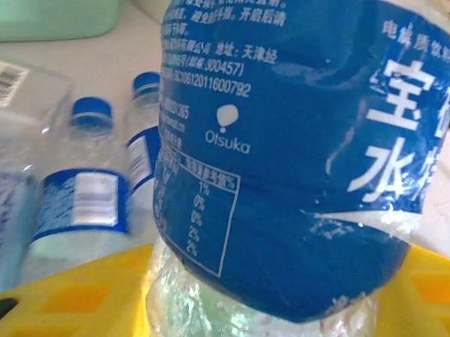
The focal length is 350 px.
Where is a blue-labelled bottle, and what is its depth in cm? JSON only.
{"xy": [311, 66], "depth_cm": 5.2}
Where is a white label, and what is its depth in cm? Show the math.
Position in the image: (95, 207)
Edges: (95, 172), (95, 224)
Apparent span = 224 - 172 = 52 px
Actual span ≈ 3.3 cm
Depth = focal length * actual span / apparent span = 350 * 3.3 / 52 = 22.2 cm
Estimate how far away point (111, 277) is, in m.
0.07
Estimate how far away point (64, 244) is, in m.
0.20
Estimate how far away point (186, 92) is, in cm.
6.0
